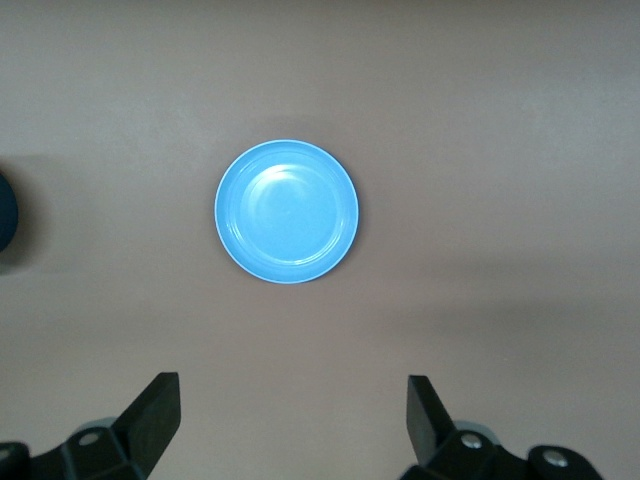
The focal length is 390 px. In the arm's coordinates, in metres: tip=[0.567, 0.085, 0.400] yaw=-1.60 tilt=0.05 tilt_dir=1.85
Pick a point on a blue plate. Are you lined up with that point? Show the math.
Blue plate: pixel (286, 212)
Spot straight below the gripper: (325, 247)
Gap right in the image ~ -0.054 m
Gap up in the image ~ 0.049 m
Image right, in the arm's axes = (cos(yaw), sin(yaw)) = (cos(-1.60), sin(-1.60)) = (-0.029, -1.000)
Image up, in the arm's axes = (-sin(yaw), cos(yaw)) = (1.000, -0.029)
Move = gap right * image right + gap up * image up = -0.054 * (-0.029, -1.000) + 0.049 * (1.000, -0.029) = (0.051, 0.053) m
Goal = tip + move = (0.567, 0.085) + (0.051, 0.053) = (0.618, 0.138) m
Length of the move = sqrt(0.051**2 + 0.053**2) = 0.074 m
Lined up (within 0.02 m)? 0.074 >= 0.02, so no
